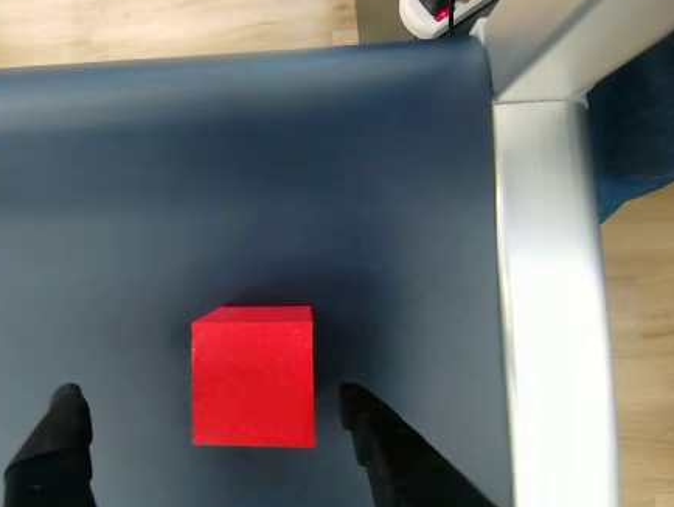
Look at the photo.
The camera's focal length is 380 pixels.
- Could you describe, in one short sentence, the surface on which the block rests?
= It rests on a smooth, dark blue-grey surface.
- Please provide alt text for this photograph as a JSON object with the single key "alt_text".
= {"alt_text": "A red block lies between two black gripper fingers, with a silvery metal frame to the right."}
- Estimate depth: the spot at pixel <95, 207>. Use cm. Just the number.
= 14.4
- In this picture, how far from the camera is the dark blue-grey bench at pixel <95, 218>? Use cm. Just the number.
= 14.5
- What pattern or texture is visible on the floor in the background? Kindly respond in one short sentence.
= The floor has a light wood-grain pattern.
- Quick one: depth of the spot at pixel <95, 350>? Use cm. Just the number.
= 14.6
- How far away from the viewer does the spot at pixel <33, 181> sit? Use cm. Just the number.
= 14.1
